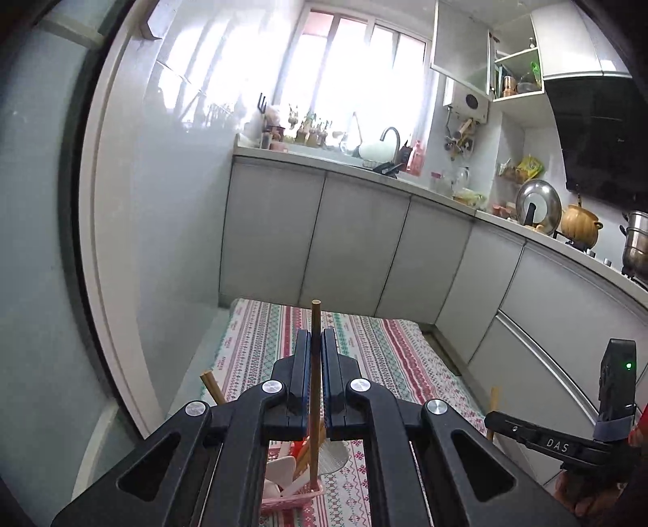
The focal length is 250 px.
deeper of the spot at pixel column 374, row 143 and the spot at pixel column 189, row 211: the spot at pixel column 374, row 143
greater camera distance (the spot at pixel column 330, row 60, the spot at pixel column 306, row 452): the spot at pixel column 330, row 60
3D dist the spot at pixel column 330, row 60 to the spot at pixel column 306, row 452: 208.8 cm
